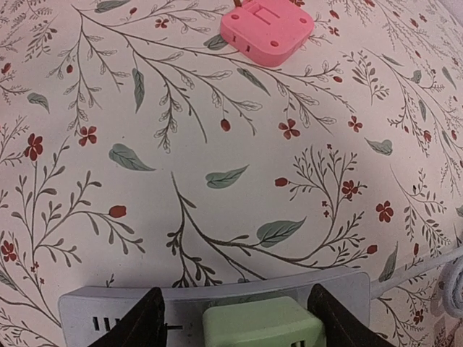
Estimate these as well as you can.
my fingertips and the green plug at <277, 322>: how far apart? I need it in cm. 2.5 cm.
